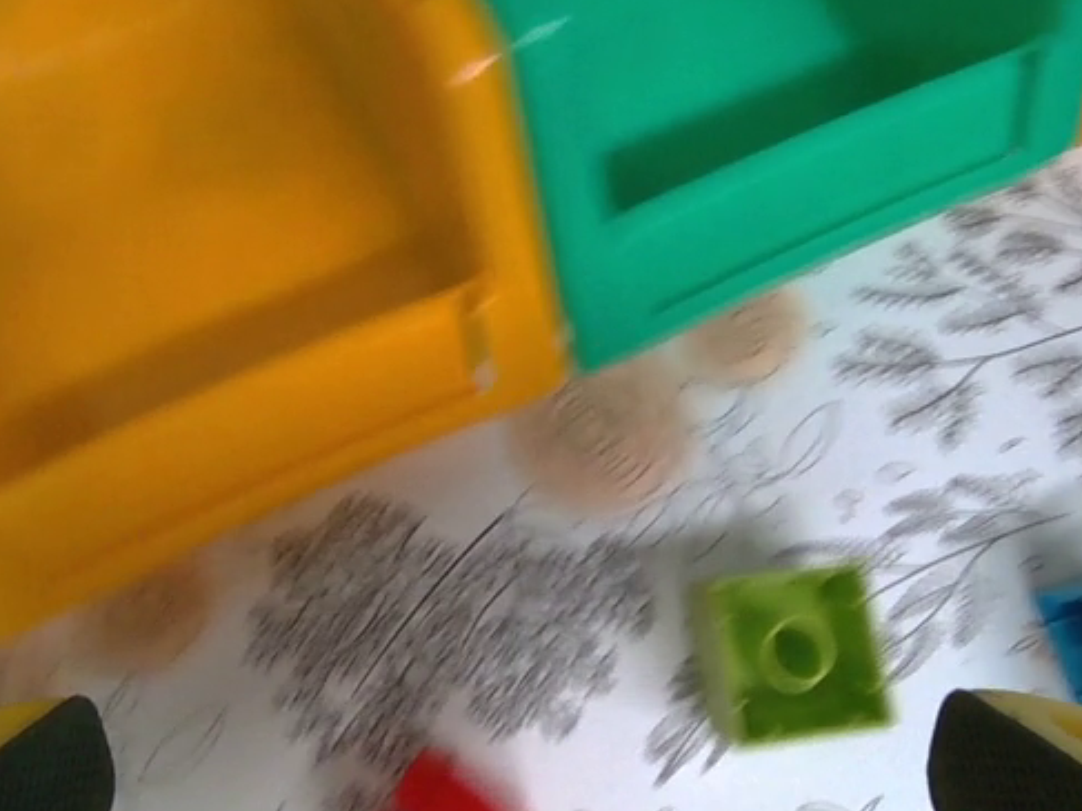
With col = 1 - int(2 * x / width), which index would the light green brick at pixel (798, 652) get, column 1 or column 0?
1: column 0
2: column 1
1
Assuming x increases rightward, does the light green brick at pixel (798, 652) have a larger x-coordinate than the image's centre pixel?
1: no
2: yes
2
